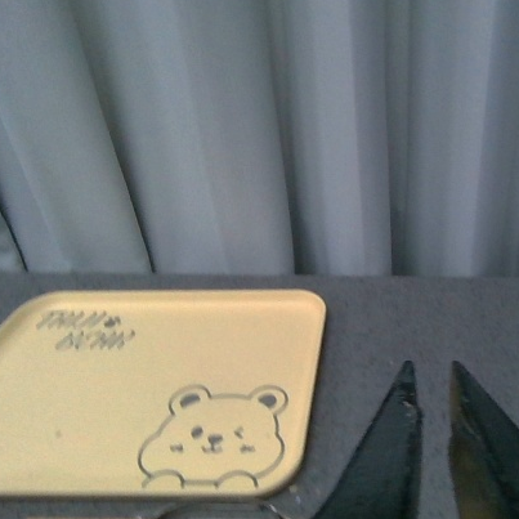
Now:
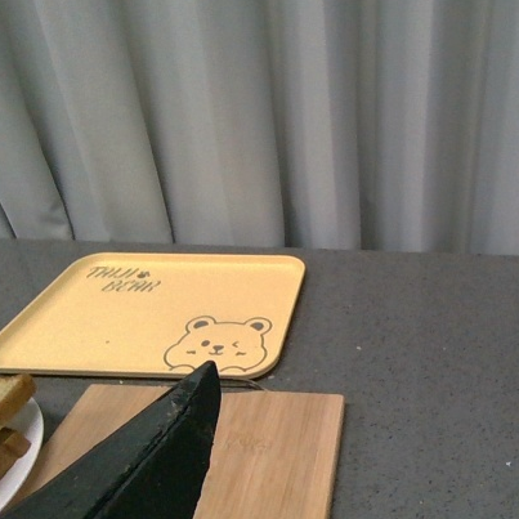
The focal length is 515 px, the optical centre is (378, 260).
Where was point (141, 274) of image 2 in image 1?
[109, 322]
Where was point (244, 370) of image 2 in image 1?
[253, 478]
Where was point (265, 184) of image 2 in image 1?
[269, 197]
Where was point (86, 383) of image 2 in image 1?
[23, 511]
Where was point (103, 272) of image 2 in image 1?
[59, 319]
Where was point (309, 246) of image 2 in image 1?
[327, 272]
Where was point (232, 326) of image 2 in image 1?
[233, 402]
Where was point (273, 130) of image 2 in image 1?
[277, 126]
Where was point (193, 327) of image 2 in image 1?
[180, 406]
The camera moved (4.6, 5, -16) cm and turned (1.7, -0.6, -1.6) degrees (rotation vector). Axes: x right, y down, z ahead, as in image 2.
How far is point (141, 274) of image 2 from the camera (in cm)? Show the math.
In image 1: (109, 322)
Lens distortion: small
With the camera's turn undone = (109, 322) rotated by (-1.7, 0.6, 1.6) degrees = (113, 330)
Disparity in y = 330 - 274 = 56 px
Pixels from centre = 330 - 260 = 70 px
Depth = (focal length * move down - pixels from centre * move ahead) / disparity = (515 * 5 - 70 * (-16)) / 56 = (2575 - (-1120)) / 56 = 3695 / 56 = 66.0 cm
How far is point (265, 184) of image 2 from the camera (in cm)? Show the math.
In image 1: (269, 197)
Lens distortion: small
With the camera's turn undone = (269, 197) rotated by (-1.7, 0.6, 1.6) degrees = (277, 210)
Disparity in y = 210 - 184 = 26 px
Pixels from centre = 210 - 260 = -50 px
Depth = (focal length * move down - pixels from centre * move ahead) / disparity = (515 * 5 - (-50) * (-16)) / 26 = (2575 - 800) / 26 = 1775 / 26 = 68.3 cm
